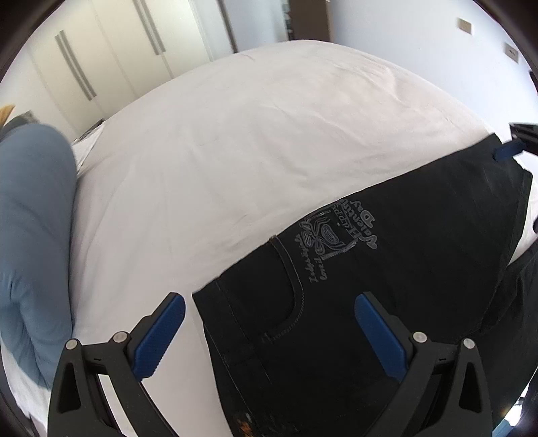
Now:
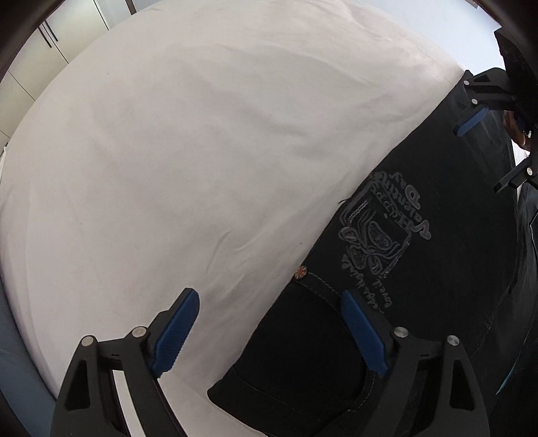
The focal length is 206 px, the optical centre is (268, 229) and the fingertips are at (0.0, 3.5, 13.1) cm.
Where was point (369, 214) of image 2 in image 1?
[325, 219]
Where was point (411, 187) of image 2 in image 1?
[367, 211]
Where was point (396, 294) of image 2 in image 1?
[333, 274]
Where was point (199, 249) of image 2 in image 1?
[229, 219]
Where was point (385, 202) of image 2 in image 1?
[341, 216]
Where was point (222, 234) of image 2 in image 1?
[244, 214]
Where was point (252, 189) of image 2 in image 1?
[267, 197]
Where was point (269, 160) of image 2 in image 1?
[281, 185]
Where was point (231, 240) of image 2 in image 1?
[247, 218]
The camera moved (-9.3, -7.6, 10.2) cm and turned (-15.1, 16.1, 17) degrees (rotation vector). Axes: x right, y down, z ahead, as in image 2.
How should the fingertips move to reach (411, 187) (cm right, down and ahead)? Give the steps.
Same point in image 1: (367, 211)
Lens distortion: too large to triangulate
Depth: about 12.5 cm
Right of the camera: about 10.7 cm
Down from the camera: about -3.2 cm
Offset = (right, down, depth) - fingertips = (10.7, -3.2, 12.5) - (0.0, 3.5, 13.1) = (10.7, -6.7, -0.6) cm
Would closing now pinch that exact spot? no
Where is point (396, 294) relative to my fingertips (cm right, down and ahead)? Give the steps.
Same point in image 1: (333, 274)
Lens distortion: too large to triangulate
Depth: about 11.2 cm
Right of the camera: about 8.5 cm
Down from the camera: about 4.3 cm
Offset = (right, down, depth) - fingertips = (8.5, 4.3, 11.2) - (0.0, 3.5, 13.1) = (8.5, 0.8, -1.9) cm
Would closing now pinch that exact spot? no
